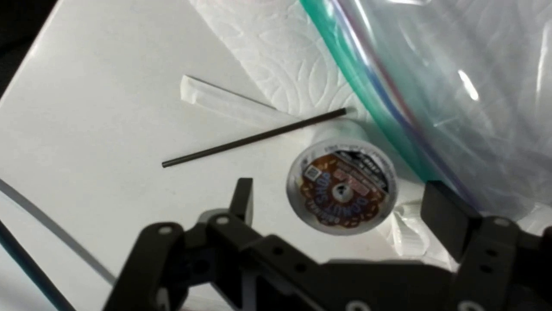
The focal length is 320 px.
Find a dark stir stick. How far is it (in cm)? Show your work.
Pixel: (254, 137)
Opposite edges: (162, 166), (353, 108)
Apparent size = √((353 − 162)² + (166 − 108)²) = 200 px
Actual size ≈ 12.3 cm
Depth = focal length × actual size ÷ apparent size = 320 × 12.3 ÷ 200 = 19.7 cm
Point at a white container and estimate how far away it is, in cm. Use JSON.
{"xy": [343, 190], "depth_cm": 14.2}
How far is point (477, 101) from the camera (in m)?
0.160
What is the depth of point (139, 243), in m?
0.100
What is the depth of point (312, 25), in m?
0.154
